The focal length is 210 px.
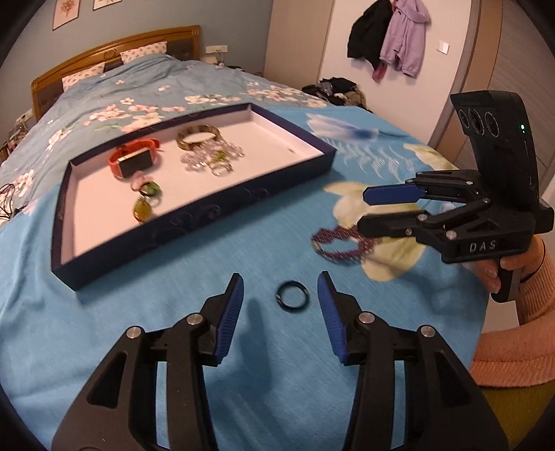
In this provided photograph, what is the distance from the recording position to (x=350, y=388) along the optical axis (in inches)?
3.89

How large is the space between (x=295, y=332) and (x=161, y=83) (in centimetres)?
129.6

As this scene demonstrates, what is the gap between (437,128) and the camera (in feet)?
3.471

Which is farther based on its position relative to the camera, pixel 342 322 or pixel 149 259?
pixel 149 259

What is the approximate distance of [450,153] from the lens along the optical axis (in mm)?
1056

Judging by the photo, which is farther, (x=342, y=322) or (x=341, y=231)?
(x=341, y=231)

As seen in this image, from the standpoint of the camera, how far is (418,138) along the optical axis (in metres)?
1.230

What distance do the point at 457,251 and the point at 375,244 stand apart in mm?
92

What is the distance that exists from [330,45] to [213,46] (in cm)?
120.6

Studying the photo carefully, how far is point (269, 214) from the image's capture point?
0.614ft

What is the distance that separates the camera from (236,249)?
0.520ft

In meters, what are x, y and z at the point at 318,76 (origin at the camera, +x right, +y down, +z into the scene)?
(0.362, -1.396, 1.652)

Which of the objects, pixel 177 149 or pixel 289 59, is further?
pixel 289 59

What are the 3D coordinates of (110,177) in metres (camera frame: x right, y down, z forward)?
(-0.204, -0.056, 0.193)

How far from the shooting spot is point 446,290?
15.2 cm

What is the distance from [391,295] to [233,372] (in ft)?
0.421

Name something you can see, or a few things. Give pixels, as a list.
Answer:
- blue bedspread (92, 329)

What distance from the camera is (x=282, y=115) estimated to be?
1.148 feet
